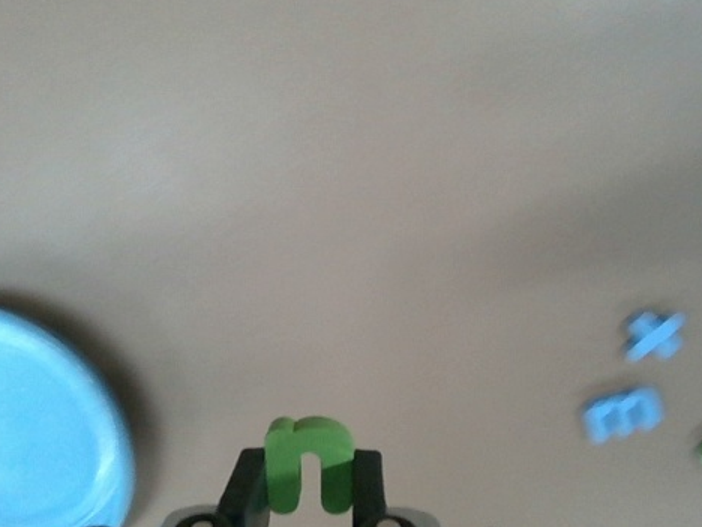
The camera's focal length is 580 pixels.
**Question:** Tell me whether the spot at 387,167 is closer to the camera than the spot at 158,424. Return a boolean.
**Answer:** true

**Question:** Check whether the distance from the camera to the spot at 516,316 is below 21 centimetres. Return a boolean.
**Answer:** false

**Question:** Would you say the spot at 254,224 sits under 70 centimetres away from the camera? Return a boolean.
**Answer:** true

